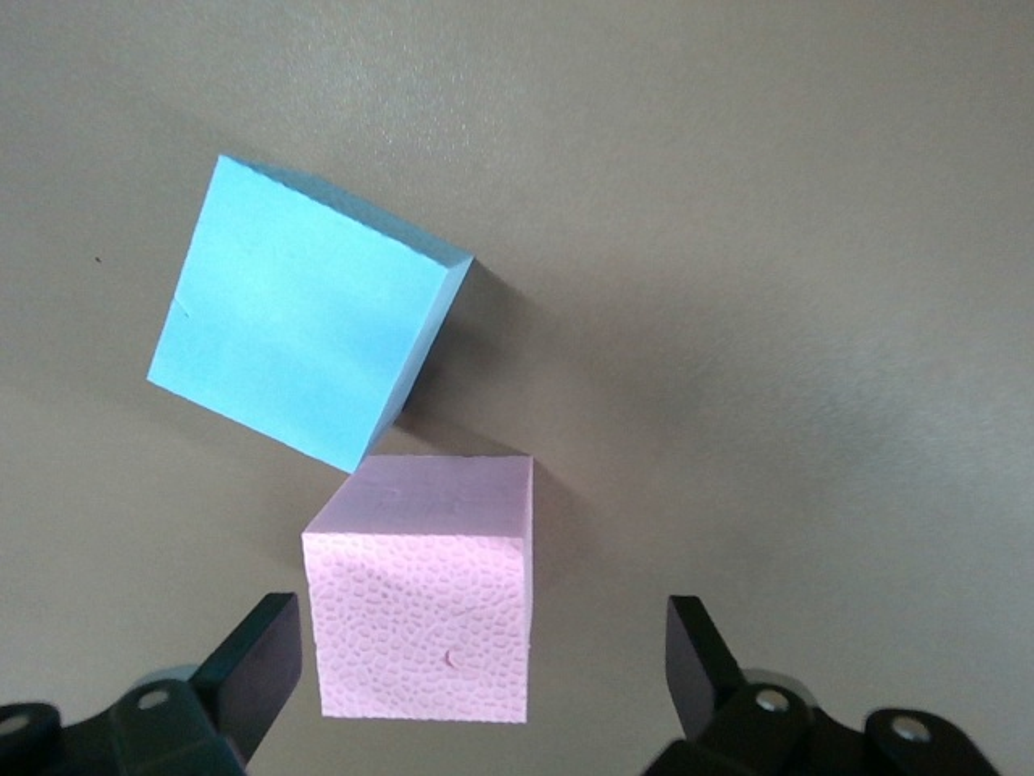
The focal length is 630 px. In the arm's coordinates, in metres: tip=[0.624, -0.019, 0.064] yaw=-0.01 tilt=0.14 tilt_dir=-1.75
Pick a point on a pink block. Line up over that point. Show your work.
Pink block: at (417, 550)
Going straight down, the gripper lands at: (485, 613)
Gap right in the picture ≈ -0.017 m
Gap up in the picture ≈ 0.019 m
Picture right, in the arm's axes = (cos(yaw), sin(yaw)) = (cos(-0.01), sin(-0.01)) = (1.000, -0.010)
Picture up, in the arm's axes = (-sin(yaw), cos(yaw)) = (0.010, 1.000)
Move = gap right * picture right + gap up * picture up = -0.017 * (1.000, -0.010) + 0.019 * (0.010, 1.000) = (-0.017, 0.019) m
New position = tip + move = (0.624, -0.019) + (-0.017, 0.019) = (0.607, 0.000) m
Length of the move = sqrt((-0.017)^2 + 0.019^2) = 0.025 m
Lined up to begin with (within 0.02 m)? 0.025 >= 0.02, so no
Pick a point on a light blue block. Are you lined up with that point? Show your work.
Light blue block: at (314, 298)
Going straight down, the gripper lands at: (485, 613)
Gap right in the picture ≈ -0.039 m
Gap up in the picture ≈ 0.088 m
Picture right, in the arm's axes = (cos(yaw), sin(yaw)) = (cos(-0.01), sin(-0.01)) = (1.000, -0.010)
Picture up, in the arm's axes = (-sin(yaw), cos(yaw)) = (0.010, 1.000)
Move = gap right * picture right + gap up * picture up = -0.039 * (1.000, -0.010) + 0.088 * (0.010, 1.000) = (-0.038, 0.088) m
New position = tip + move = (0.624, -0.019) + (-0.038, 0.088) = (0.586, 0.069) m
Length of the move = sqrt((-0.038)^2 + 0.088^2) = 0.096 m
Lined up (within 0.02 m)? 0.096 >= 0.02, so no
